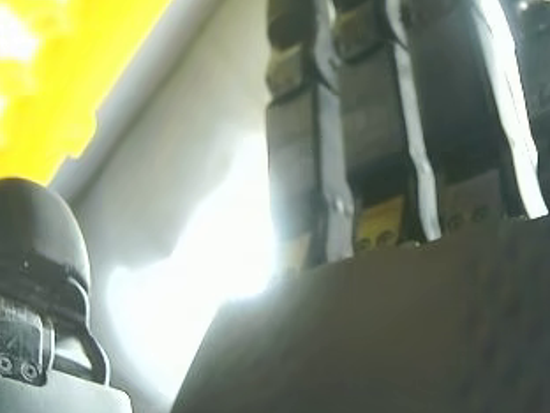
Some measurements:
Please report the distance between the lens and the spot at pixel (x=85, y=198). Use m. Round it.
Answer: Roughly 0.67 m.
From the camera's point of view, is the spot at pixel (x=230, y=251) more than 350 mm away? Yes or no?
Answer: yes
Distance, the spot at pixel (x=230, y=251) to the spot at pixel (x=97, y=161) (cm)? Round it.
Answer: They're about 18 cm apart.
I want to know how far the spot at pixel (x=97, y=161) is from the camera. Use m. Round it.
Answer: Looks like 0.64 m.
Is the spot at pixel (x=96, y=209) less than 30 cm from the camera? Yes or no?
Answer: no
